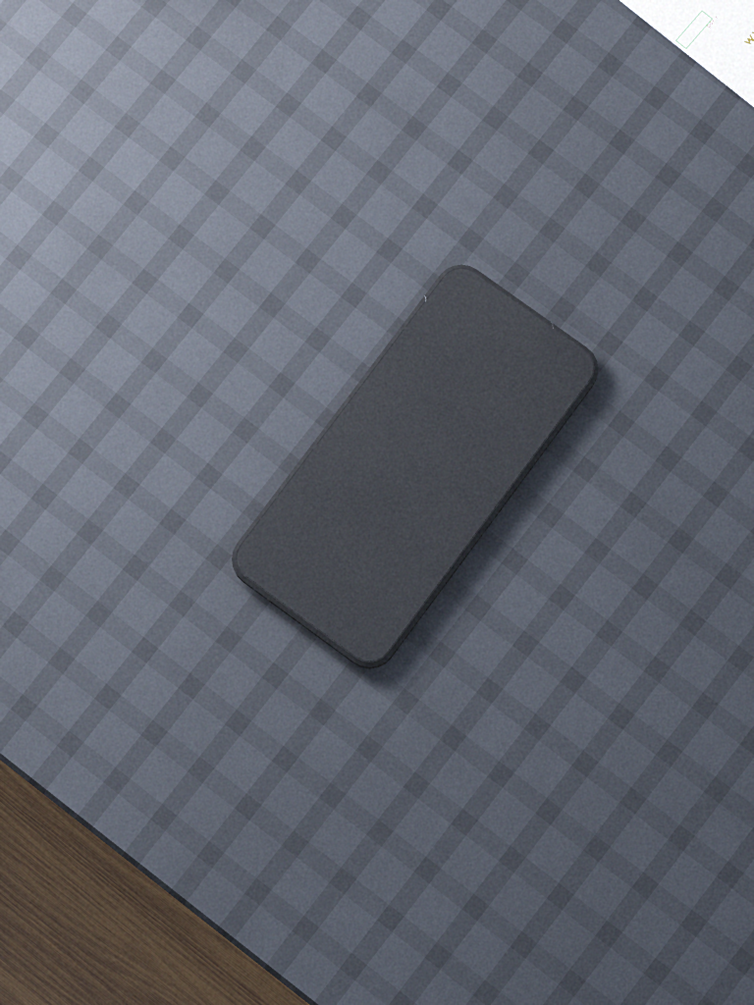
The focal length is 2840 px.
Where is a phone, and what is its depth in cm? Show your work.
Position in the image: (414, 466)
Endpoints: (298, 622), (531, 308)
Size in the image = √((531 - 298)² + (622 - 308)²) = 391 px
True size ≈ 14.5 cm
Distance = focal length · true size / size in the image = 2840 · 14.5 / 391 = 105.3 cm
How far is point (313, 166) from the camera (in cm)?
107.2
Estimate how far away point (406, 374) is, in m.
1.048
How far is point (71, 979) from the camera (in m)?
1.732
